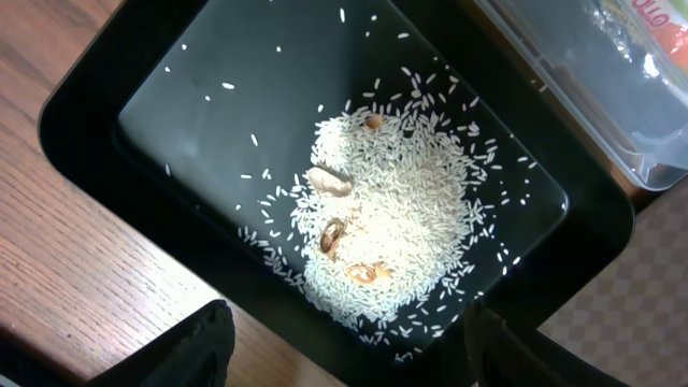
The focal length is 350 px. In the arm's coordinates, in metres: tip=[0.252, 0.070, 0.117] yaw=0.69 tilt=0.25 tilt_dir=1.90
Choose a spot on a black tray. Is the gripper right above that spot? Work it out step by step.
Black tray: pixel (185, 219)
Where the gripper would land: (327, 205)
Gap right in the picture ≈ -0.085 m
Gap up in the picture ≈ -0.007 m
Picture right, in the arm's axes = (cos(yaw), sin(yaw)) = (cos(0.69), sin(0.69)) = (0.771, 0.637)
Picture up, in the arm's axes = (-sin(yaw), cos(yaw)) = (-0.637, 0.771)
Move = gap right × picture right + gap up × picture up = -0.085 × (0.771, 0.637) + (-0.007) × (-0.637, 0.771) = (-0.061, -0.060) m
New position = tip + move = (0.252, 0.070) + (-0.061, -0.060) = (0.191, 0.010) m
Distance to move = √((-0.061)² + (-0.060)²) = 0.086 m
Lined up (within 0.02 m)? 0.086 ≥ 0.02, so no
